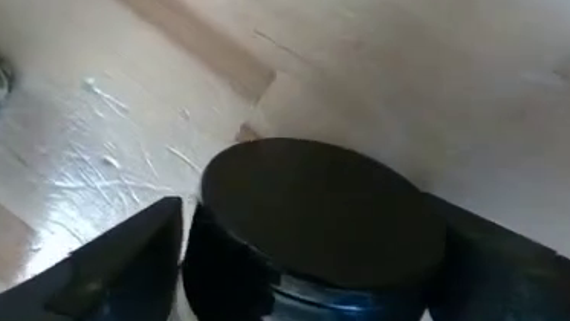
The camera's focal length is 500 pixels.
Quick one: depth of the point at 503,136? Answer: Depth: 10.0 centimetres.
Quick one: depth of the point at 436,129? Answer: Depth: 10.2 centimetres.
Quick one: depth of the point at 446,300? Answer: Depth: 9.3 centimetres.
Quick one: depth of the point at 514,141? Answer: Depth: 9.9 centimetres.
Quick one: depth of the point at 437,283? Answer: Depth: 9.6 centimetres.
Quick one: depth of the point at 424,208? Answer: Depth: 9.5 centimetres.
